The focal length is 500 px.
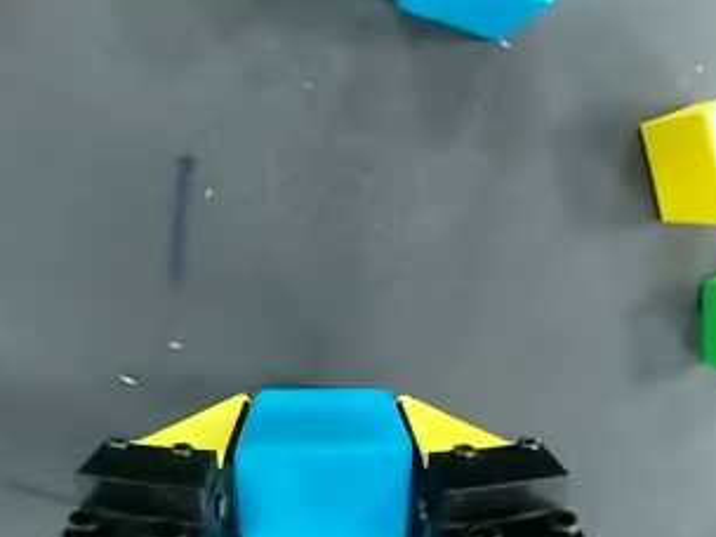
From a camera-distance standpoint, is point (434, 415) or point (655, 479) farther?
point (655, 479)

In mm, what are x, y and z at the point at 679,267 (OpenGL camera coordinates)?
(104, -2, -136)

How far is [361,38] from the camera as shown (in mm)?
114

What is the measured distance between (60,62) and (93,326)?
6.9 cm

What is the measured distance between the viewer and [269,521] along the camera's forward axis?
0.264 feet

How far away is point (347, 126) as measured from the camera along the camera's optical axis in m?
0.116

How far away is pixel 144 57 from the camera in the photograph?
0.348 feet

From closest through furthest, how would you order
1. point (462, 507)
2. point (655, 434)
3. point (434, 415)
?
1. point (462, 507)
2. point (434, 415)
3. point (655, 434)

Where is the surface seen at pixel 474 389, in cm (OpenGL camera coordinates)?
(3.2, -3.3, -13.0)

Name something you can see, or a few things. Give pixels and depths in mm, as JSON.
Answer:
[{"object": "blue cube", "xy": [323, 481], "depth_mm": 80}]

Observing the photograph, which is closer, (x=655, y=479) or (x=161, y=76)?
(x=161, y=76)

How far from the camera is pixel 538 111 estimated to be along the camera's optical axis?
0.402ft

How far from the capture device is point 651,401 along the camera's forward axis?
141mm

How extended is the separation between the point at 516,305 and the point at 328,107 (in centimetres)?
7.1

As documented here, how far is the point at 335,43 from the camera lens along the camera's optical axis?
11.3cm

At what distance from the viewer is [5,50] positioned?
0.326ft

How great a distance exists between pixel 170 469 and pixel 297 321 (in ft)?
0.179

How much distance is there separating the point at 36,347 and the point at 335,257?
8.4 centimetres
